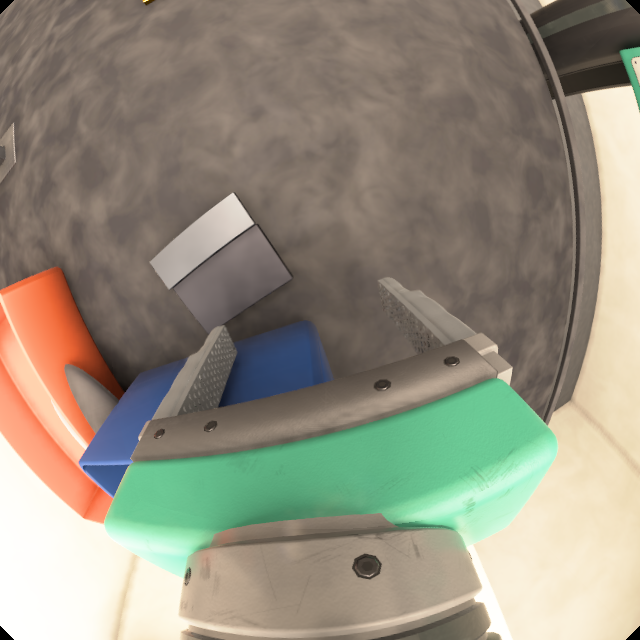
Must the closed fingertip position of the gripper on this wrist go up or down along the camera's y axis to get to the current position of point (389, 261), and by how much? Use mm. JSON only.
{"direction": "up", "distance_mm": 48}

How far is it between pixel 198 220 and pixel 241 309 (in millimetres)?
80

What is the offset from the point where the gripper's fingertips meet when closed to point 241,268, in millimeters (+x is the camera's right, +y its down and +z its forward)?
(-50, -39, 14)

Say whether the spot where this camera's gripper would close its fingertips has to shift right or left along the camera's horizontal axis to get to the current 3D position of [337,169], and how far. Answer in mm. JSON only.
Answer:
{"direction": "right", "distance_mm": 25}

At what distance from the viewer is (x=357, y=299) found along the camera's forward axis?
228 millimetres

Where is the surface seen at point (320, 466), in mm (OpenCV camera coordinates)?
(0, 30, 49)

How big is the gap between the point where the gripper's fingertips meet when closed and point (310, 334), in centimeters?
2.1

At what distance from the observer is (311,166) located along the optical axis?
18.2 centimetres

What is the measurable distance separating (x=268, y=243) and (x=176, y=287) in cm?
8.7

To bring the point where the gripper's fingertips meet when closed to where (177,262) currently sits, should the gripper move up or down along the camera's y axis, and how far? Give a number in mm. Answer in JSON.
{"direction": "up", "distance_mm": 43}

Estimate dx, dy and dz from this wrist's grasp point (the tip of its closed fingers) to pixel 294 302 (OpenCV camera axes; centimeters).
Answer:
(-1.0, -1.3, 3.9)

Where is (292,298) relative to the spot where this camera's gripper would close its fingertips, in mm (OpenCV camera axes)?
(-12, -16, 37)

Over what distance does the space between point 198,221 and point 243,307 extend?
3.08 inches

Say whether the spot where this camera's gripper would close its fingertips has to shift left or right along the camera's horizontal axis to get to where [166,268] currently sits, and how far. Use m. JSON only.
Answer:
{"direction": "left", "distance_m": 0.111}

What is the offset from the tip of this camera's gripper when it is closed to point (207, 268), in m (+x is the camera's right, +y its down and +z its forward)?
(-0.078, -0.039, 0.011)

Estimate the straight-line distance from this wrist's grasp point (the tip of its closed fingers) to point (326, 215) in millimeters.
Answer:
83

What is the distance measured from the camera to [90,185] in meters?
0.159

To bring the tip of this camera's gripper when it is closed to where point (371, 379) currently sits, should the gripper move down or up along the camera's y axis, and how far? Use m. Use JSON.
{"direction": "down", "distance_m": 0.018}

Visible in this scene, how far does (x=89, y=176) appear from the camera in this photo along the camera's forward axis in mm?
155

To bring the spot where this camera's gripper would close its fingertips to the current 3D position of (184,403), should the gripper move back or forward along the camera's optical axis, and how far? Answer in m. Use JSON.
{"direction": "back", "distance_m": 0.080}
